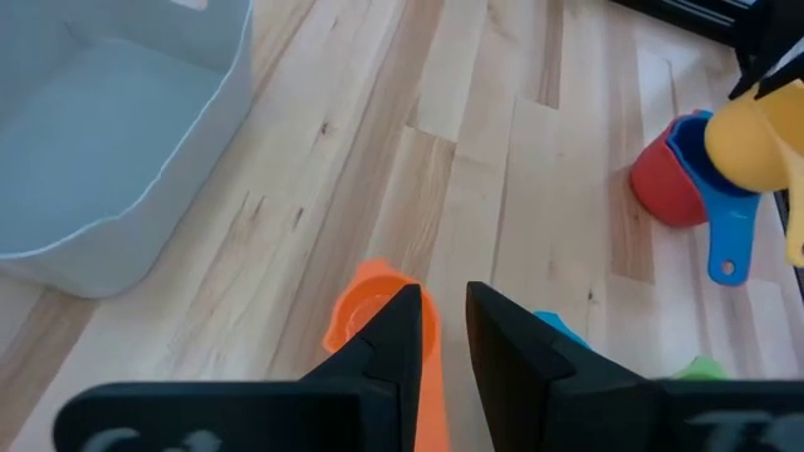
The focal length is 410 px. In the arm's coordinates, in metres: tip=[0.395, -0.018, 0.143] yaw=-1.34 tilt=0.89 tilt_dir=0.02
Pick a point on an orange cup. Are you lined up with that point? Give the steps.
Orange cup: at (378, 281)
Going straight down, the gripper lands at: (363, 384)
Offset right in the image ≈ 0.002 m
Offset up in the image ≈ 0.053 m
Image right, in the arm's axes = (cos(yaw), sin(yaw)) = (cos(-1.34), sin(-1.34)) = (0.229, -0.973)
Image up, in the arm's axes = (-sin(yaw), cos(yaw)) = (0.973, 0.229)
Move = offset right · image right + offset up · image up = 0.002 · (0.229, -0.973) + 0.053 · (0.973, 0.229) = (0.052, 0.010) m
New position = tip + move = (0.395, -0.018) + (0.052, 0.010) = (0.447, -0.008) m
Length of the move = √(0.052² + 0.010²) = 0.053 m
Lined up (within 0.02 m)? 0.053 ≥ 0.02, so no
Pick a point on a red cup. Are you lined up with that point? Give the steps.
Red cup: at (662, 186)
Going straight down, the gripper lands at: (363, 384)
Offset right in the image ≈ 0.225 m
Offset up in the image ≈ 0.149 m
Image right, in the arm's axes = (cos(yaw), sin(yaw)) = (cos(-1.34), sin(-1.34)) = (0.229, -0.973)
Image up, in the arm's axes = (-sin(yaw), cos(yaw)) = (0.973, 0.229)
Move = offset right · image right + offset up · image up = 0.225 · (0.229, -0.973) + 0.149 · (0.973, 0.229) = (0.197, -0.185) m
New position = tip + move = (0.395, -0.018) + (0.197, -0.185) = (0.592, -0.203) m
Length of the move = √(0.197² + (-0.185)²) = 0.270 m
Lined up (within 0.02 m)? 0.270 ≥ 0.02, so no
